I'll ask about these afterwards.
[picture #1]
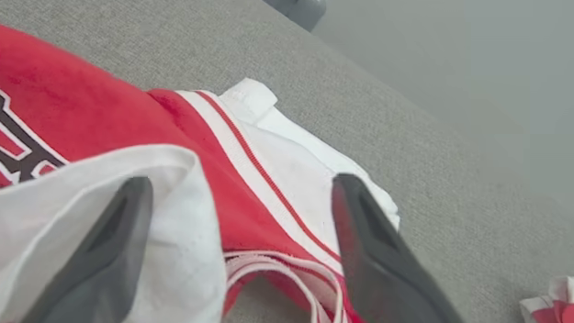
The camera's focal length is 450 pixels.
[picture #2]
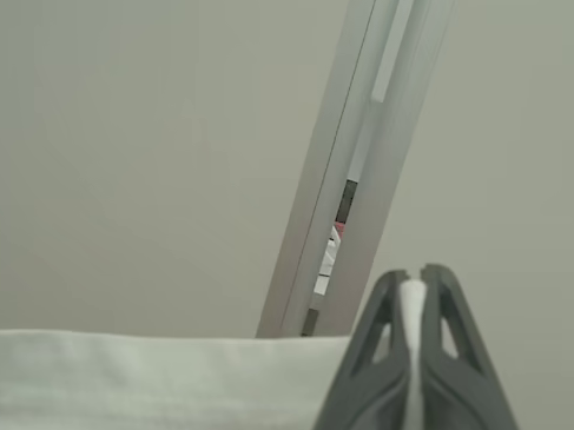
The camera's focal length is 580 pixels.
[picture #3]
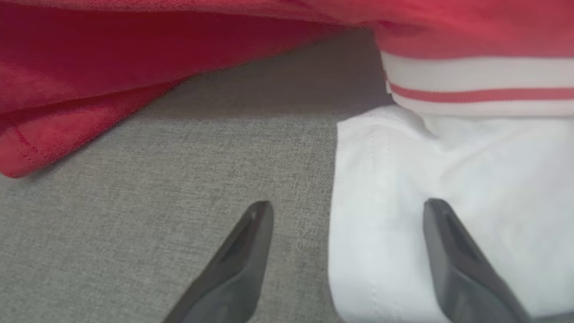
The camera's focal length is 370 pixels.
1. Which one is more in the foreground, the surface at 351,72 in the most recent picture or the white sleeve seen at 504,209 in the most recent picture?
the white sleeve seen at 504,209 in the most recent picture
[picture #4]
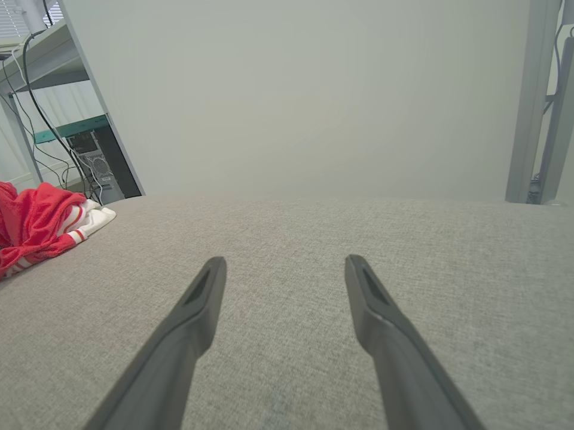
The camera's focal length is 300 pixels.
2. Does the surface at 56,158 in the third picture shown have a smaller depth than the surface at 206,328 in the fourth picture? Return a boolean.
false
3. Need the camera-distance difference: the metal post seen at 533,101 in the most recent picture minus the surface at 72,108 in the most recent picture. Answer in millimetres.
-1502 millimetres
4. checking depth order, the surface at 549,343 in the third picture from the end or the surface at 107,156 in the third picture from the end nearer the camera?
the surface at 549,343 in the third picture from the end
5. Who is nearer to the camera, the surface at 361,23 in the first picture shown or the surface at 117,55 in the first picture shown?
the surface at 117,55 in the first picture shown
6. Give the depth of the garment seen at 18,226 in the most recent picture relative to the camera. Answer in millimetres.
293 millimetres
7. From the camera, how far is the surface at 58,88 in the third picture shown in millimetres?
167 millimetres
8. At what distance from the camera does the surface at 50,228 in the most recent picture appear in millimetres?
309 millimetres
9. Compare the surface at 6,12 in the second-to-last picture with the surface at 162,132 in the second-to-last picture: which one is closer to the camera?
the surface at 6,12 in the second-to-last picture
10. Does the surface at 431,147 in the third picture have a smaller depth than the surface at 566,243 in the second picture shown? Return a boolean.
true
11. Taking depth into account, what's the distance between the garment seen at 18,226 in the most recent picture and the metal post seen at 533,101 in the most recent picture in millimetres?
670 millimetres
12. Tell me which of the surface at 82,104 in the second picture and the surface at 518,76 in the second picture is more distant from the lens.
the surface at 82,104 in the second picture
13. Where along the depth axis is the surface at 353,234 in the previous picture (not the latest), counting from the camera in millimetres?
102 millimetres
